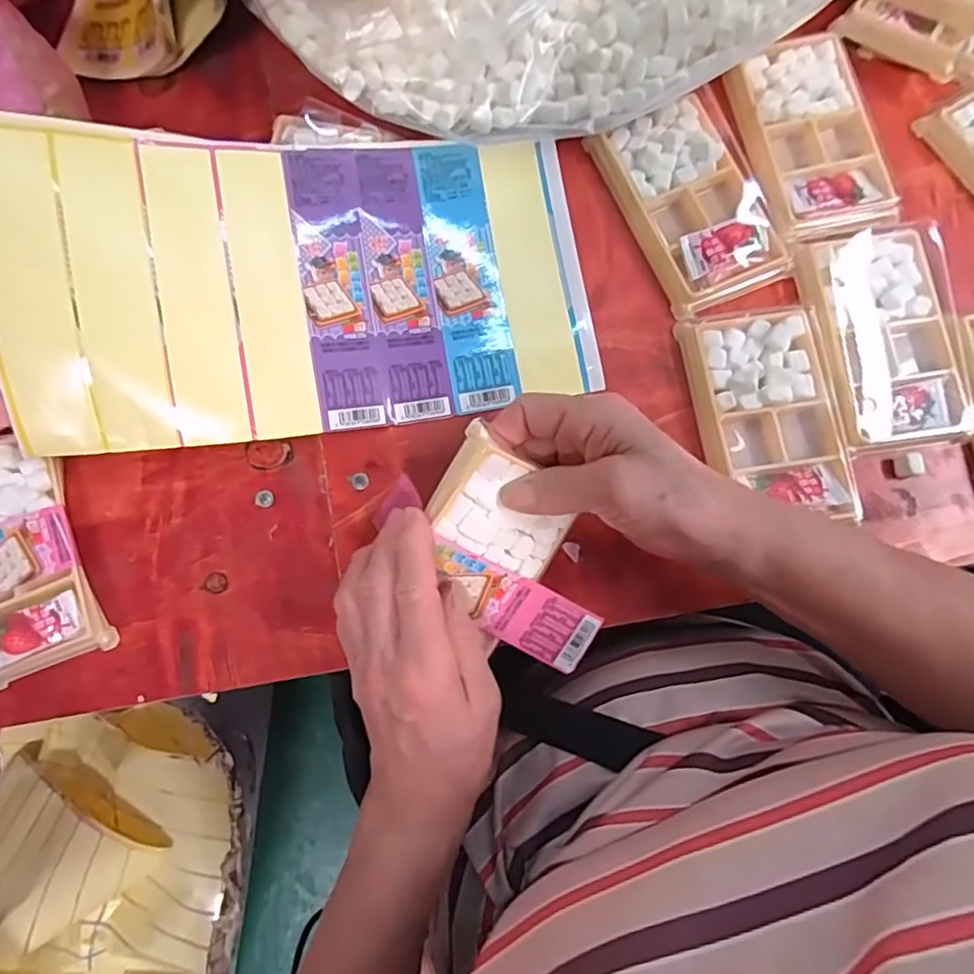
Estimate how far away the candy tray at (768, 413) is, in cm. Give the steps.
Opposite edges: (776, 310), (831, 516)
Actual size ≈ 12.5 cm
Size in pixels = √((831 − 776)² + (516 − 310)²) = 213 px
Focal length ≈ 600 px
Depth = focal length × actual size / size in pixels = 600 × 12.5 / 213 = 35.2 cm
